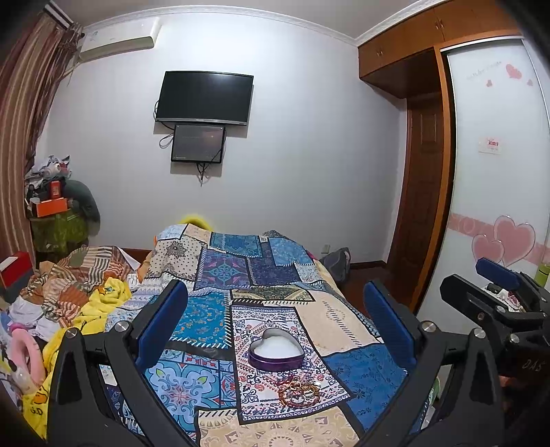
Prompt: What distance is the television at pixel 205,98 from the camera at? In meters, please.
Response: 1.360 m.

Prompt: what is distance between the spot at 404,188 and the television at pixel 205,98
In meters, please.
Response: 2.158 m.

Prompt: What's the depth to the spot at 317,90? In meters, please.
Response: 1.647 m.

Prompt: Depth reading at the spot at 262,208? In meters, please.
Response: 1.778 m.

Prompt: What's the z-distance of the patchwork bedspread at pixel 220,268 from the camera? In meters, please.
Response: 0.797 m.

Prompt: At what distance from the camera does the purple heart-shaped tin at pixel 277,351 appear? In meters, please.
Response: 0.342 m.

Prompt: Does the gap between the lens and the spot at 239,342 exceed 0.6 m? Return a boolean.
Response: False

